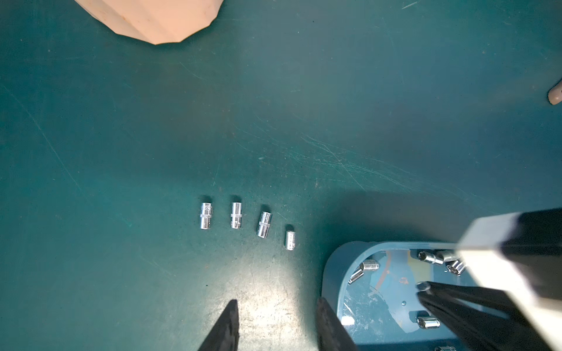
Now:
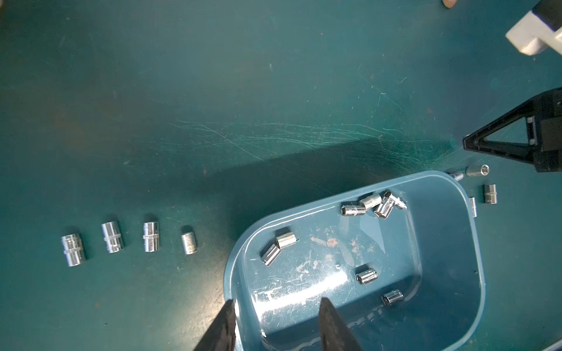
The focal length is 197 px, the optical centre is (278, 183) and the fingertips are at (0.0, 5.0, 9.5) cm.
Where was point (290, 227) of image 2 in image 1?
[373, 256]
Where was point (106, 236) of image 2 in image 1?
[234, 213]
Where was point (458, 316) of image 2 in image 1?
out of view
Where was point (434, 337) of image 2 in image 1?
out of view
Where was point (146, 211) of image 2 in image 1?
[264, 202]
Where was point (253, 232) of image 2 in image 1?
[361, 253]
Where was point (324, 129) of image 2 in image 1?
[420, 178]
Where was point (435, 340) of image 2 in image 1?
out of view
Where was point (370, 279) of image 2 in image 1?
[431, 326]
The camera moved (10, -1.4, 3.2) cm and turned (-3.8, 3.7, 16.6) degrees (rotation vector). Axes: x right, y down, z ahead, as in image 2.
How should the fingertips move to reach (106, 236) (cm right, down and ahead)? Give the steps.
Match in image 1: (234, 213)
Lens distortion: small
Corrected for the turn = (234, 213) rotated by (3.8, -3.7, -16.6) degrees = (230, 213)
Disparity in x = 230 − 106 = 124 px
Pixels from centre = 230 − 278 = -48 px
Depth = (focal length × move right − pixels from centre × move ahead) / disparity = (197 × 10 − (-48) × 3.2) / 124 = (1970 − (-153.6)) / 124 = 2123.6 / 124 = 17.1 cm
Right of the camera ≈ -14.9 cm
Down from the camera ≈ 4.3 cm
From the fingertips = (right, down, depth) − fingertips = (-14.9, 4.3, 17.1) − (0.0, 5.0, 9.5) = (-14.9, -0.7, 7.6) cm
Would the fingertips close on that exact spot? no
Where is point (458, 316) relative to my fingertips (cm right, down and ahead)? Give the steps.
Match in image 1: out of view, so can't triangulate
Depth by eye ≈ 20.3 cm
Right of the camera ≈ 18.7 cm
Down from the camera ≈ 12.9 cm
From the fingertips = (right, down, depth) − fingertips = (18.7, 12.9, 20.3) − (0.0, 5.0, 9.5) = (18.7, 7.9, 10.8) cm
Would the fingertips close on that exact spot? no
